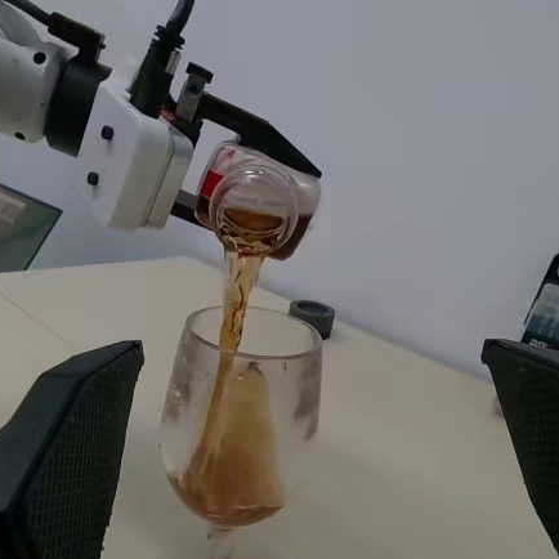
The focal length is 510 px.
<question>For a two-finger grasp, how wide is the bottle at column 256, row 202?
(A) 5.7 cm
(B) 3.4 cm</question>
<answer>A</answer>
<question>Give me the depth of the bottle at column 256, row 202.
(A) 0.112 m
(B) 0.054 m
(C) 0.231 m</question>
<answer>C</answer>
